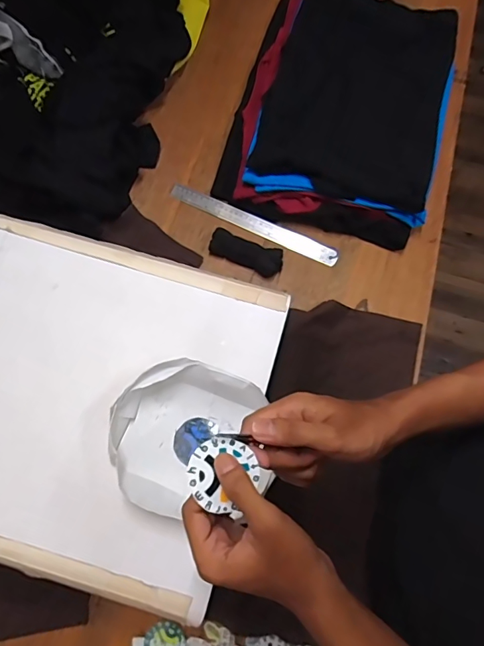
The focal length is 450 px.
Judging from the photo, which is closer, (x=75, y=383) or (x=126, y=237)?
(x=75, y=383)

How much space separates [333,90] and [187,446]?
0.760 metres

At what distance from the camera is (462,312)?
1601mm

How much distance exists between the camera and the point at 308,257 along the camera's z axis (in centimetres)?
80.6

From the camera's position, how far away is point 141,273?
608mm

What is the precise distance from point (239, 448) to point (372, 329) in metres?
0.453

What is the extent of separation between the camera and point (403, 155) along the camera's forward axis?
2.904 feet

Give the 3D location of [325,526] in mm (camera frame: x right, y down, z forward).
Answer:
(119, 289, 647)

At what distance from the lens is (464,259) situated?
167.3 cm

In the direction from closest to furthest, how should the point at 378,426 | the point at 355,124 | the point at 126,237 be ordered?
the point at 378,426
the point at 126,237
the point at 355,124

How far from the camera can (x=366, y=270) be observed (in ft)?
2.626

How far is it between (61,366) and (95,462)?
0.128 m

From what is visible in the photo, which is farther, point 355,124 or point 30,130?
point 355,124

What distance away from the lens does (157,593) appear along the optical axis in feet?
1.620

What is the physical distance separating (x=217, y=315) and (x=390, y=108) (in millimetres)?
622

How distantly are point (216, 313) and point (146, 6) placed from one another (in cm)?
69.1

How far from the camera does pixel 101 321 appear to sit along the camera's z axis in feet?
1.926

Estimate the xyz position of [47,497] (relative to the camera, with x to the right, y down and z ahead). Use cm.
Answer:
(-22.4, 20.1, 52.3)

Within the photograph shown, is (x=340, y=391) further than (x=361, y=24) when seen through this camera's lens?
No

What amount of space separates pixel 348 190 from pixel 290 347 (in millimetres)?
302

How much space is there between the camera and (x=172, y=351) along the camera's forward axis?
57.4cm

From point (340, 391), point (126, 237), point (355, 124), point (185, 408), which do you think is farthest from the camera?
point (355, 124)

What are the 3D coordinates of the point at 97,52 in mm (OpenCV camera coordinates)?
(-262, -492, 827)
